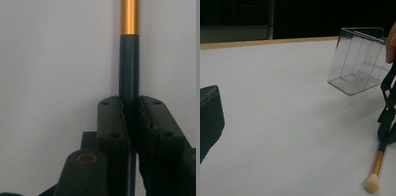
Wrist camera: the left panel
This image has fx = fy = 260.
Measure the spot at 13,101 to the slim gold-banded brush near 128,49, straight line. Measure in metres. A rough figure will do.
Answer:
About 0.05 metres apart.
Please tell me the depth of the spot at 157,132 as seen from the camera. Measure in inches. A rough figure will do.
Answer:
The camera is 3 inches from the spot at 157,132.
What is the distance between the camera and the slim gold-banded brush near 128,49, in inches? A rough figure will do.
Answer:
I'd say 4 inches.
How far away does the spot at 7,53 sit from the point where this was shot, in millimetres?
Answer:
Approximately 107 millimetres.
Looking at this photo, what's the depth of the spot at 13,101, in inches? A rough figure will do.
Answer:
The depth is 4 inches.
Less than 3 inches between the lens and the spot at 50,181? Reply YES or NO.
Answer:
NO
